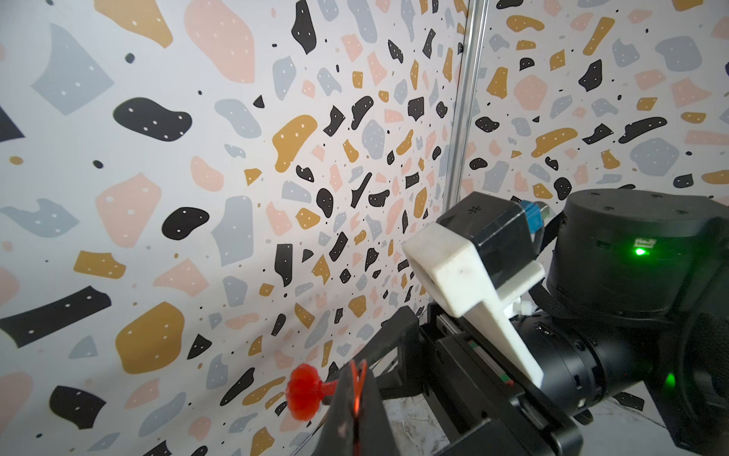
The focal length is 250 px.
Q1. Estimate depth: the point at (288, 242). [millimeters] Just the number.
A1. 335

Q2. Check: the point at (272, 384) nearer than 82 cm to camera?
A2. yes

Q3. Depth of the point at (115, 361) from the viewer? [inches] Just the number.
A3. 8.9

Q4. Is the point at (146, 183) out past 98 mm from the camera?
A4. yes

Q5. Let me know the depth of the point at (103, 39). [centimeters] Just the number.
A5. 17.5

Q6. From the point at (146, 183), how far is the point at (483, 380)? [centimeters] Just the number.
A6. 27.4

